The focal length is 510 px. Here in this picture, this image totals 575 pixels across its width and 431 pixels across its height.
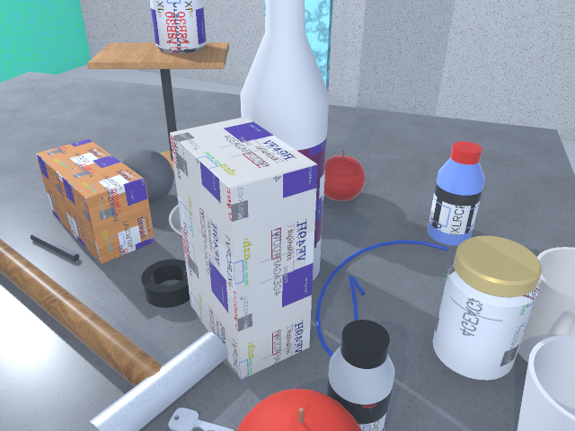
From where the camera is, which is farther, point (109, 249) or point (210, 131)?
point (109, 249)

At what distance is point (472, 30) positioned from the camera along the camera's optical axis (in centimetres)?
246.5

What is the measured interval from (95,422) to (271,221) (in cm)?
18.1

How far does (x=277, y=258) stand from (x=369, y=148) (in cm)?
46.5

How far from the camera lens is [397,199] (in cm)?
65.3

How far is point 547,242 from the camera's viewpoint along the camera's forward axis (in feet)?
1.881

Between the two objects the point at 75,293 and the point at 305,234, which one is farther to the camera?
the point at 75,293

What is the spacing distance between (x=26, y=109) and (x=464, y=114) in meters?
2.275

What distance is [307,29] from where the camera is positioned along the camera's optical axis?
2047 millimetres

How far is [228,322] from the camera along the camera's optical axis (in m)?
0.391

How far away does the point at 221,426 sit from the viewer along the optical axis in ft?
1.215

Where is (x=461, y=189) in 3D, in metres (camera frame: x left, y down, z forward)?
(-0.182, -0.027, 0.530)

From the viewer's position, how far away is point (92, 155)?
56.9 centimetres

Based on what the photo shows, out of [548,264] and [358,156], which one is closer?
[548,264]

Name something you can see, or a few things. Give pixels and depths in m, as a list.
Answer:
- bottle (363,373): 0.315 m
- box (97,198): 0.497 m

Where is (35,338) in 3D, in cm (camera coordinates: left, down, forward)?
(22.0, 10.8, 44.1)

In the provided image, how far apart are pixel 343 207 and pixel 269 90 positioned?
0.867 ft

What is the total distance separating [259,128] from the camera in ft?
1.289
